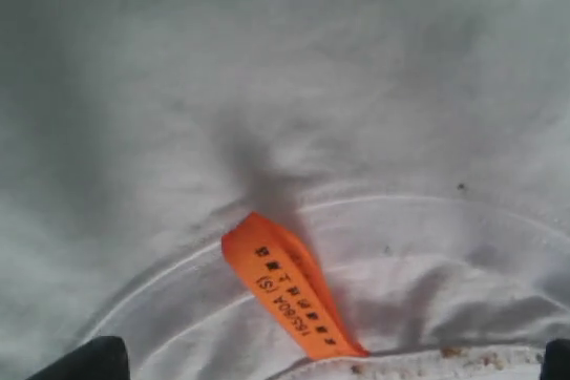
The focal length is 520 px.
The real width of the orange neck tag is roughly 0.016 m.
The orange neck tag at (289, 285) and the neck collar at (419, 368) are 0.045 m apart.
